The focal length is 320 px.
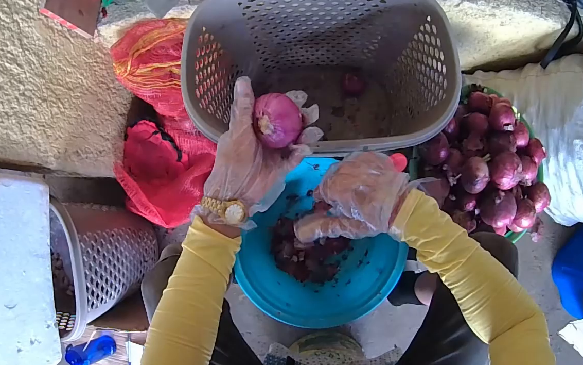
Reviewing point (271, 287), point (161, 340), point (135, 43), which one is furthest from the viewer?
point (271, 287)

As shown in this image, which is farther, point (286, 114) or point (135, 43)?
point (135, 43)

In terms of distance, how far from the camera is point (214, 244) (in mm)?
317

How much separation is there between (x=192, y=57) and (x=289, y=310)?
1.830ft

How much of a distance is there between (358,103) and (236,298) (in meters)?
0.633

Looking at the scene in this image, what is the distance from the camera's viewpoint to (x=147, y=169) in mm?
758

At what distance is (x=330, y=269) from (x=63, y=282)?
780mm

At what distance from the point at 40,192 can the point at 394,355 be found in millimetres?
749

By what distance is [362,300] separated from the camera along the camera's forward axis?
0.684 metres

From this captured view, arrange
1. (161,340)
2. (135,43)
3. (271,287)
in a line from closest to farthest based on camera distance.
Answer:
(161,340) < (135,43) < (271,287)

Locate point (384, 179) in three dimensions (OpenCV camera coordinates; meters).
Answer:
(0.105, -0.003, 0.352)

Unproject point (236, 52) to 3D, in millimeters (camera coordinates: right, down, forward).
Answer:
(-118, -285, 650)

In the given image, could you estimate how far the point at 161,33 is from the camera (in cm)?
55.8

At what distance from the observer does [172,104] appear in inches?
23.87

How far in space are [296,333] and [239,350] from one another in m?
0.509

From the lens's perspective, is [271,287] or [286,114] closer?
[286,114]

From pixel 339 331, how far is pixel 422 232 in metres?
0.609

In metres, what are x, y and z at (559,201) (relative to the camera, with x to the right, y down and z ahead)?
(0.684, 0.052, 0.593)

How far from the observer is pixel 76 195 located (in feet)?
3.082

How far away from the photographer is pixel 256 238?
29.98 inches

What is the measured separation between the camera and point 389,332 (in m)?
0.786

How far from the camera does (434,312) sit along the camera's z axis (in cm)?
41.5
